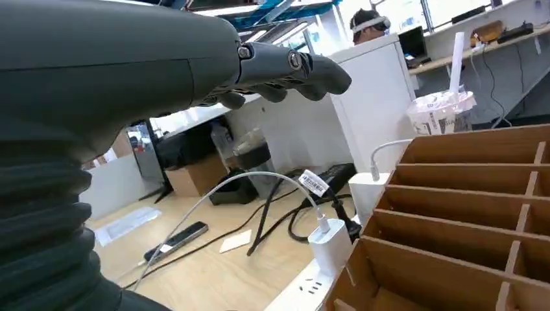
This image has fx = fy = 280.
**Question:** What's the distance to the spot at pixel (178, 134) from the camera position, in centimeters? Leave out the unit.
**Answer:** 94.1

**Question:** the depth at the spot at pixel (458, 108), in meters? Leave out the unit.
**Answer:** 0.383

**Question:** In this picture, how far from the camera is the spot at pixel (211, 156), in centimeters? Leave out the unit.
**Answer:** 98.2

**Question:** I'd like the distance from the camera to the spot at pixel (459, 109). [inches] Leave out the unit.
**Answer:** 15.1

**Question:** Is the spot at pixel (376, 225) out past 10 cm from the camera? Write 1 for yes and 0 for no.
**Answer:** 1

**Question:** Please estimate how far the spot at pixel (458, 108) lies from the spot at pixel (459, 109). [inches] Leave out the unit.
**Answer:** 0.1

